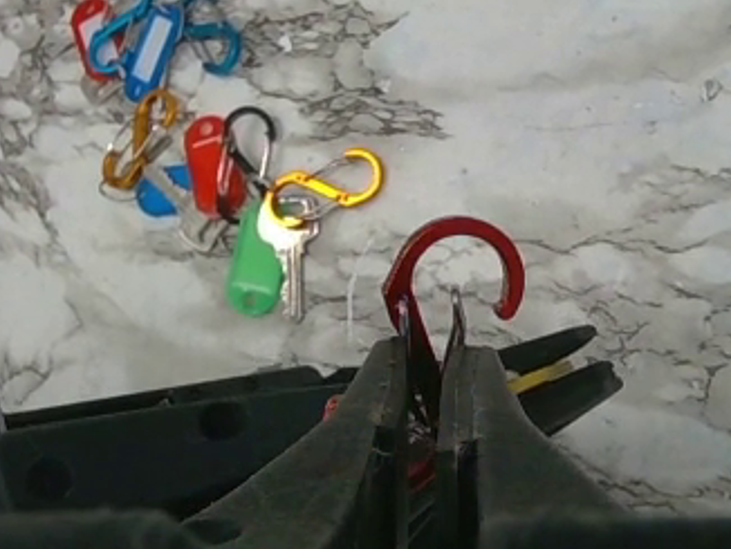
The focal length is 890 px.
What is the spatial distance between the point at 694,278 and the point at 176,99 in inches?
9.71

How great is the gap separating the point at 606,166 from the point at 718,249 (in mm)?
51

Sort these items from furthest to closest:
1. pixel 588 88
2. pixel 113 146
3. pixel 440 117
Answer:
pixel 113 146 > pixel 440 117 > pixel 588 88

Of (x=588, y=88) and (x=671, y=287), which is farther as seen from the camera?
(x=588, y=88)

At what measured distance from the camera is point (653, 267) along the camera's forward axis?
0.992 ft

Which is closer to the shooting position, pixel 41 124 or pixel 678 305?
pixel 678 305

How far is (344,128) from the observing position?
14.61 inches

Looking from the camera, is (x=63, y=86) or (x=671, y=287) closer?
(x=671, y=287)

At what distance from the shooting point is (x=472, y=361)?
5.06 inches

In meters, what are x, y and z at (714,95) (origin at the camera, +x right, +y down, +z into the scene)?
(0.124, -0.064, 0.301)

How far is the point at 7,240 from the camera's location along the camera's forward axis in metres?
0.452

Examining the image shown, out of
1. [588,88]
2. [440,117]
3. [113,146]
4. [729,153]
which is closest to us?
[729,153]

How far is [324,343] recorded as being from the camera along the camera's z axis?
36.1 centimetres

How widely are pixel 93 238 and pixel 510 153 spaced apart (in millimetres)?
205

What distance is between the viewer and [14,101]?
1.524 feet

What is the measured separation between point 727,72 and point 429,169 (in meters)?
0.118

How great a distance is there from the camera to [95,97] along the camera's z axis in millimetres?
439

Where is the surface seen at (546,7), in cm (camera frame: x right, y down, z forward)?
(7.0, -10.4, 33.6)

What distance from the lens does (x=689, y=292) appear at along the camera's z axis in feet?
0.969

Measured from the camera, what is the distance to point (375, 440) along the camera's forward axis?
100 millimetres

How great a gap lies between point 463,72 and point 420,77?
0.73 inches

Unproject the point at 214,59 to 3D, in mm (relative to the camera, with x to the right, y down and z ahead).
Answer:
(-67, -98, 407)

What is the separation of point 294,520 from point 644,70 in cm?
27.7
